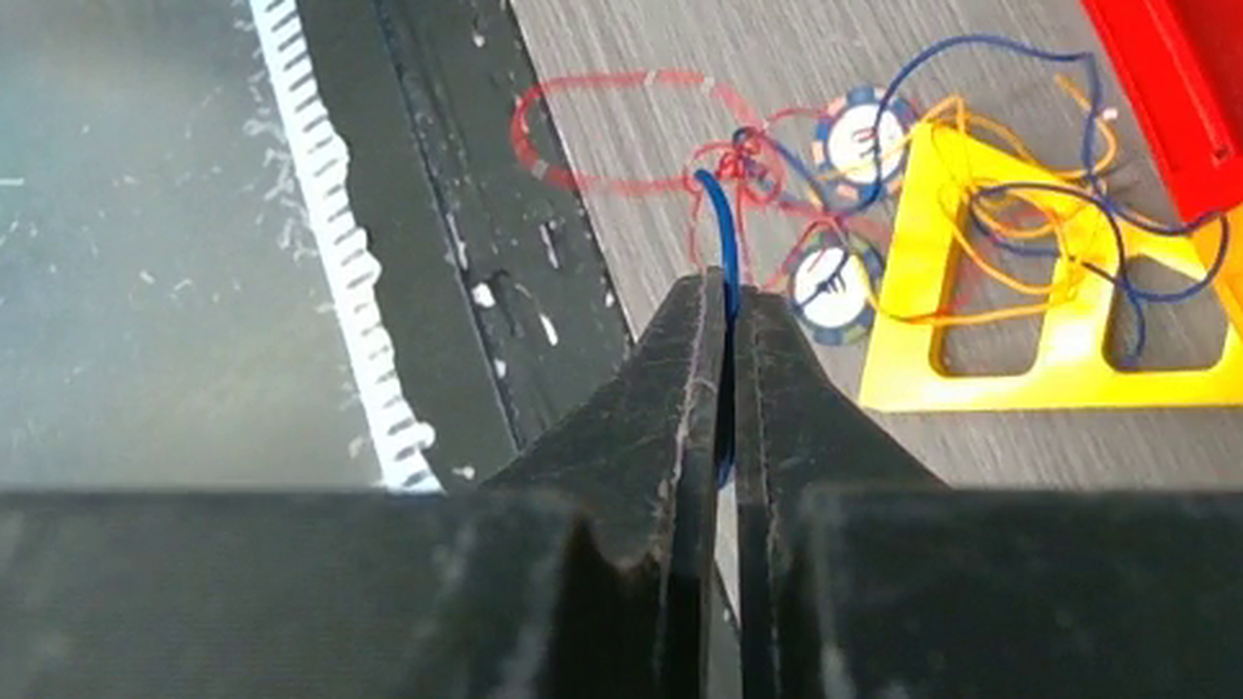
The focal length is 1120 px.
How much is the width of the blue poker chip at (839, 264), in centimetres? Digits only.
3
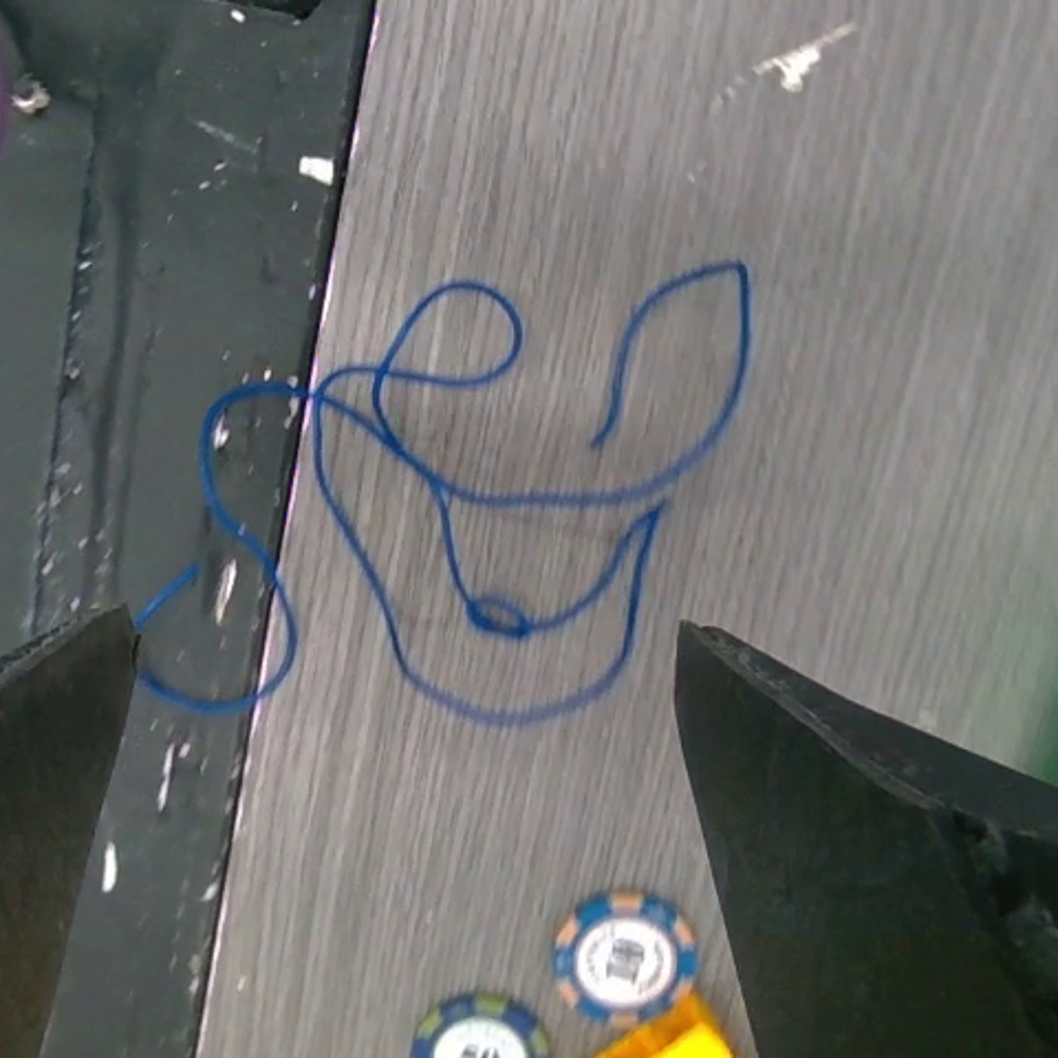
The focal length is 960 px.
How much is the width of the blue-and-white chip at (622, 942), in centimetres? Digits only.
4
